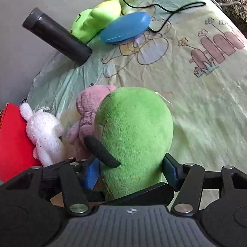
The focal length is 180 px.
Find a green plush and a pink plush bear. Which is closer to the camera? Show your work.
Green plush: at (135, 139), depth ≈ 11.4 cm
Pink plush bear: at (89, 110), depth ≈ 25.6 cm
Comparison: 11.4 < 25.6
Closer: green plush
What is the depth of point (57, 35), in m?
0.38
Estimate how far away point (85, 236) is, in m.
0.04
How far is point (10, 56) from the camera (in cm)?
66.9
